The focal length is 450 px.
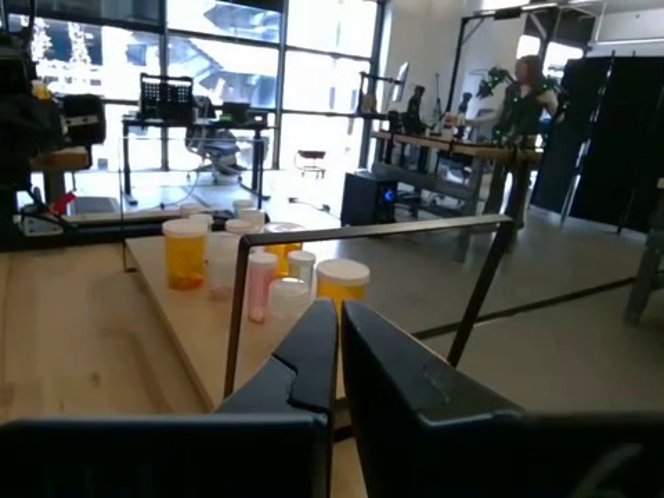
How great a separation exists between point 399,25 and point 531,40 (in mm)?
1279

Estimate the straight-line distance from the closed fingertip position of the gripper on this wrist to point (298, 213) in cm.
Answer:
397.8

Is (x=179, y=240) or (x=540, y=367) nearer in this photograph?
(x=179, y=240)

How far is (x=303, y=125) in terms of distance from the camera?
4811 mm

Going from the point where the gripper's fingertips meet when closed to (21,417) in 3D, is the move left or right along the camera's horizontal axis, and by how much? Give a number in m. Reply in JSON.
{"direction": "left", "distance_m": 0.240}

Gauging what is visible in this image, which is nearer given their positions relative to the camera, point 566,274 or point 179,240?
point 179,240

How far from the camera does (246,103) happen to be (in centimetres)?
451.1

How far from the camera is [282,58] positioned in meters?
4.575

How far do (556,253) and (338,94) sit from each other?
2.709 m

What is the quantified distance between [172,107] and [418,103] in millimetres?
2237

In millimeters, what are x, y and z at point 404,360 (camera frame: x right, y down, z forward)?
(12, 18, 75)

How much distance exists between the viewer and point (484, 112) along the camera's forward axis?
3506 mm

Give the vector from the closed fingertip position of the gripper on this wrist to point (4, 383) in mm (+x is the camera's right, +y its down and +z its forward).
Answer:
(-278, 95, 247)

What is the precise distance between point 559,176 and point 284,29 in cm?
309.8

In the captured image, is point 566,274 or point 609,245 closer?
point 566,274

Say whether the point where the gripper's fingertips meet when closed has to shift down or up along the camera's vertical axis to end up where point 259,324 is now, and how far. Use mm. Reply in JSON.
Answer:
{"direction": "down", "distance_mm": 45}

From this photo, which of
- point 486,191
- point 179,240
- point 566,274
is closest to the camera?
point 179,240

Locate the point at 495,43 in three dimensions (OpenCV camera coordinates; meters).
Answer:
(1.395, -1.756, 3.916)

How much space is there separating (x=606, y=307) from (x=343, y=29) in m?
3.636

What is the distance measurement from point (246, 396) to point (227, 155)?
14.892 ft

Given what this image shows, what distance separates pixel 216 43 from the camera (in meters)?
4.295

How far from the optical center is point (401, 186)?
4337 millimetres

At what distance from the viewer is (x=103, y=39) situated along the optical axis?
3845 millimetres

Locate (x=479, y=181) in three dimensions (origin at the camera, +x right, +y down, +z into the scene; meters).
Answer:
(1.087, -0.498, 3.412)

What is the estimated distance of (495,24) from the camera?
3.903 meters

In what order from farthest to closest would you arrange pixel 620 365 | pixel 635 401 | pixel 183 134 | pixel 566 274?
pixel 183 134 > pixel 566 274 > pixel 620 365 > pixel 635 401

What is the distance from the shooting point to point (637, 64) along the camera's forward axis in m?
4.038
